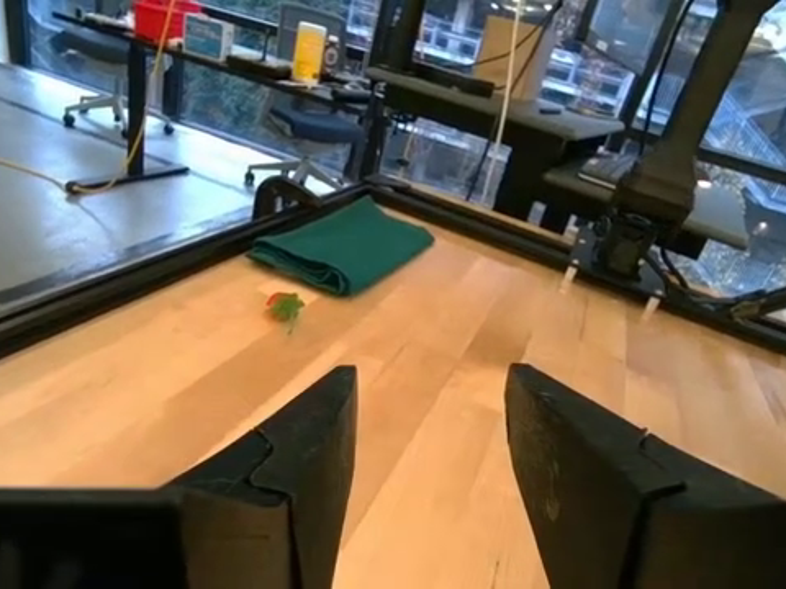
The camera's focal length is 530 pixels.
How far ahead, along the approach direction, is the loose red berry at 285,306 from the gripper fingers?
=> 315 mm
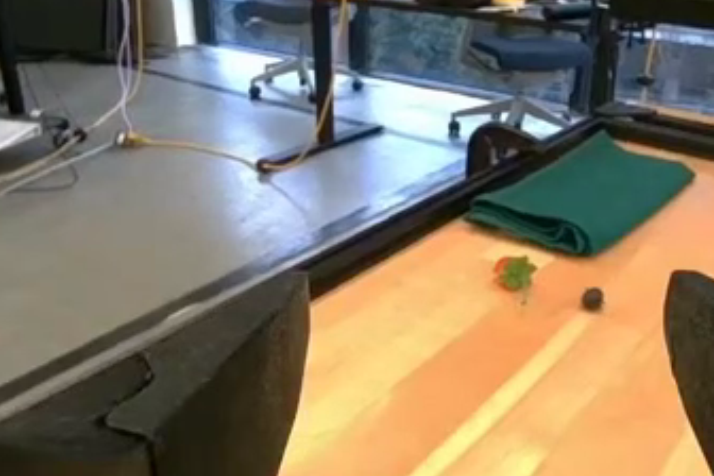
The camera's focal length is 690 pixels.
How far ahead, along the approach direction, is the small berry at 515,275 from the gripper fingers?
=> 339 mm
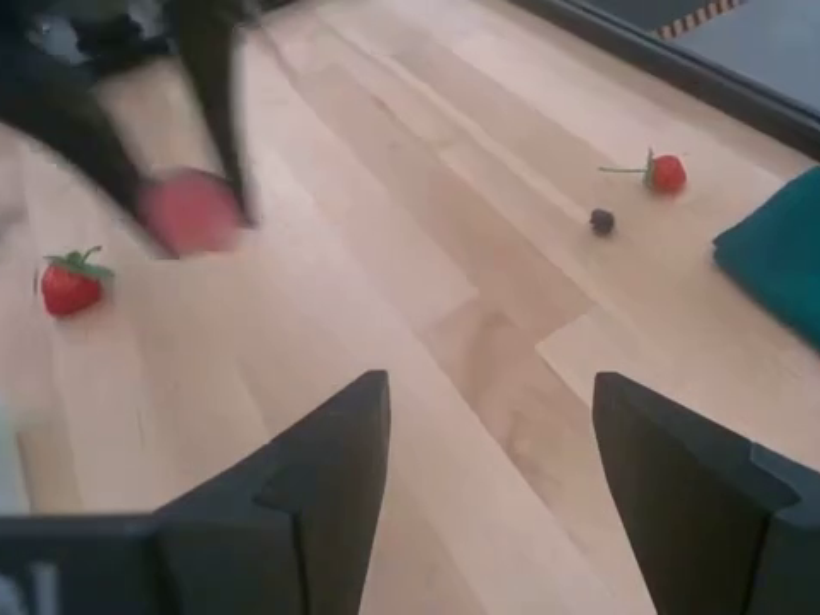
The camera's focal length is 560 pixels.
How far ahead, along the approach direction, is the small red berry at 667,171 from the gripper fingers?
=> 271 mm
